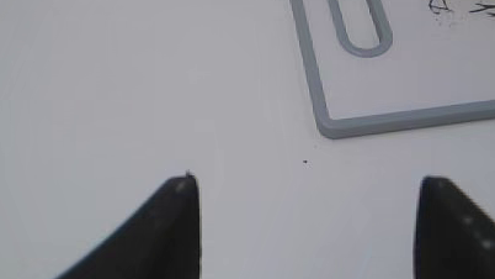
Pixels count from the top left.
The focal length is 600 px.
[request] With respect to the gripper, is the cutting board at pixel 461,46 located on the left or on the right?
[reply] right
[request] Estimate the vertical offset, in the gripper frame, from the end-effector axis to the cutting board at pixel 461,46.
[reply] down 2.7 inches
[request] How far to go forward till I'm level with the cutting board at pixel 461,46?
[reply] 12.4 inches
